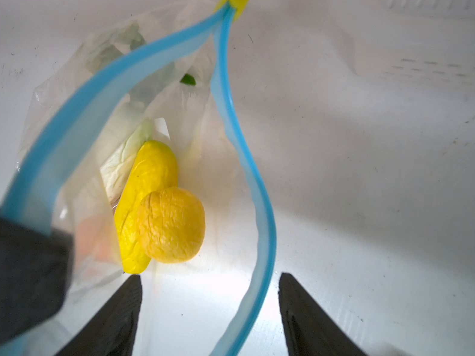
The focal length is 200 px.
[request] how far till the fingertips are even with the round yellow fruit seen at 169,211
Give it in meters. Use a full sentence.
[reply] The remaining forward travel before the fingers are even with the round yellow fruit seen at 169,211 is 0.059 m.
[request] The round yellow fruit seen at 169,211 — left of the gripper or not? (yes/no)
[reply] Yes
